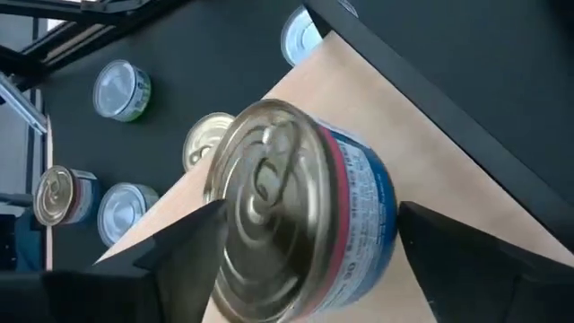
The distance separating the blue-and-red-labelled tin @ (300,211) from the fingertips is 0.9 in.
